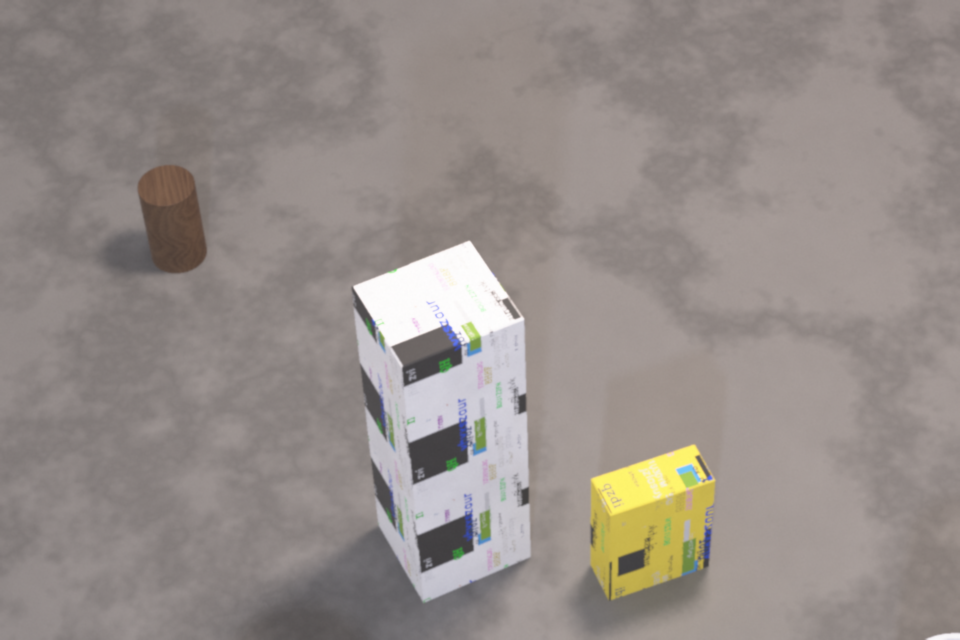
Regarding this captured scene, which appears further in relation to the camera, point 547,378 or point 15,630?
point 547,378

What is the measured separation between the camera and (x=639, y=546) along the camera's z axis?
4.390 feet

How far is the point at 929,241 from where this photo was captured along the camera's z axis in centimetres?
155.4

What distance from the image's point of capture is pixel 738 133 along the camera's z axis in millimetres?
1629

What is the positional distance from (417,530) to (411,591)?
0.077m

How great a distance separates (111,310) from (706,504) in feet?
1.476

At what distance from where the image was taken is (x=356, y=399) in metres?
1.479

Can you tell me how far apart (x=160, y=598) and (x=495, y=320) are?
0.309 metres

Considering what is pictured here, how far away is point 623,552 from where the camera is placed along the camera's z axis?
133.6cm

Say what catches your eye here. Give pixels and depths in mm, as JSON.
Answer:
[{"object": "cylinder", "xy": [172, 218], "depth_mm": 1516}]

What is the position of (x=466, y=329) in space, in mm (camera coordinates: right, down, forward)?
(-7, 5, 1220)

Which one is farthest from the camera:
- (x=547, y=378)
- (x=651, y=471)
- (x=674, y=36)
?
(x=674, y=36)

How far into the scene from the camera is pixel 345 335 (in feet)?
4.973

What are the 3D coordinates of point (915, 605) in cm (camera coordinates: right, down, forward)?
(26.2, 17.2, 136.1)

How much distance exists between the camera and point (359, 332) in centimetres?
126.6

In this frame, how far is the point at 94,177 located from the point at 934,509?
63.7 cm

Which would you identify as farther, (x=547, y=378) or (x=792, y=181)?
(x=792, y=181)

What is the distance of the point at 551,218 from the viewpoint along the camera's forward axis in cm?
158.0
